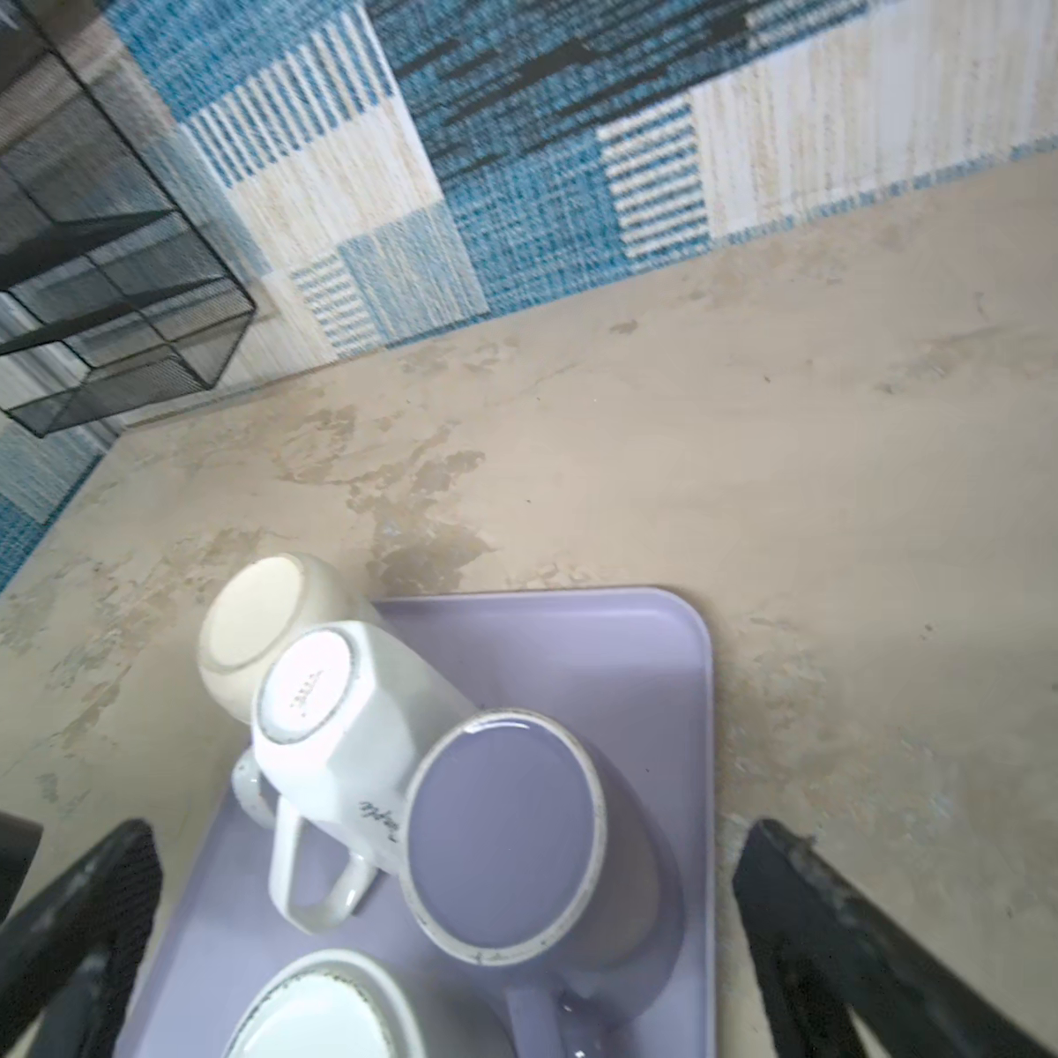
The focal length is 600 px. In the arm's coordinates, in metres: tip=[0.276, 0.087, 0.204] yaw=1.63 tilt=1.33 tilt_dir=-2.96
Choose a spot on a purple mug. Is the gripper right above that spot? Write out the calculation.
Purple mug: at (505, 839)
Going straight down, the gripper lands at: (679, 1056)
Offset right in the image ≈ -0.026 m
Offset up in the image ≈ 0.042 m
Image right, in the arm's axes = (cos(yaw), sin(yaw)) = (cos(1.63), sin(1.63)) = (-0.059, 0.998)
Image up, in the arm's axes = (-sin(yaw), cos(yaw)) = (-0.998, -0.059)
Move = offset right · image right + offset up · image up = -0.026 · (-0.059, 0.998) + 0.042 · (-0.998, -0.059) = (-0.040, -0.028) m
Goal = tip + move = (0.276, 0.087) + (-0.040, -0.028) = (0.236, 0.059) m
Length of the move = √((-0.040)² + (-0.028)²) = 0.049 m
Lined up (within 0.02 m)? 0.049 ≥ 0.02, so no
